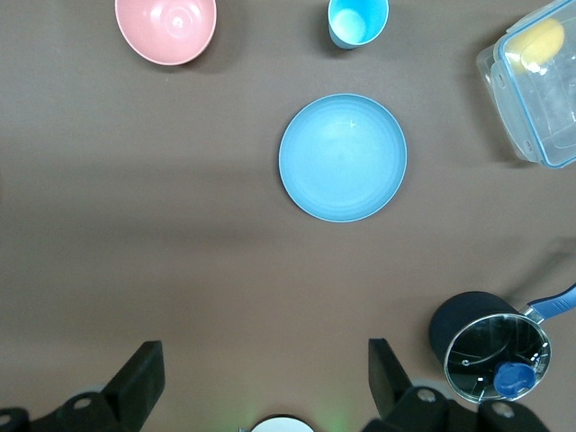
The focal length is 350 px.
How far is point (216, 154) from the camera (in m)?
0.560
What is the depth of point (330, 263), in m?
0.605
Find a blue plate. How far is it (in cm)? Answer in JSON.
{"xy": [343, 148], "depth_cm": 55.6}
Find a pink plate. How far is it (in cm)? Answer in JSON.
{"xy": [168, 31], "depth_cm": 50.7}
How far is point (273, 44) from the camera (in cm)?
52.1
